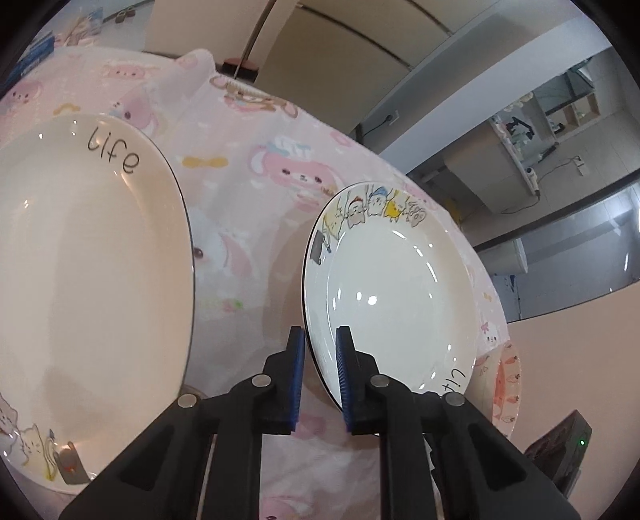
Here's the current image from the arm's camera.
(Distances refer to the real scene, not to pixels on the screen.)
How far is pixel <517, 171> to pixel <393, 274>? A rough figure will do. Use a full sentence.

Going straight from pixel <517, 171> to pixel <393, 274> covers 1585 mm.

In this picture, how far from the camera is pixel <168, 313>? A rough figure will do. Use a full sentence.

The range from the camera to pixel <168, 313> is 96 mm.

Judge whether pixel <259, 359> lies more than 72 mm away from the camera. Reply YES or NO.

YES

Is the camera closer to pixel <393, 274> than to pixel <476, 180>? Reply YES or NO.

YES

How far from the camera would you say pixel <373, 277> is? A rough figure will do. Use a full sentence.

From the viewpoint of this photo, pixel <373, 277> is 197 mm away.

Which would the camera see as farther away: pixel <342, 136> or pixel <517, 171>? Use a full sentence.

Of pixel <342, 136> and pixel <517, 171>, the one sitting further away is pixel <517, 171>.

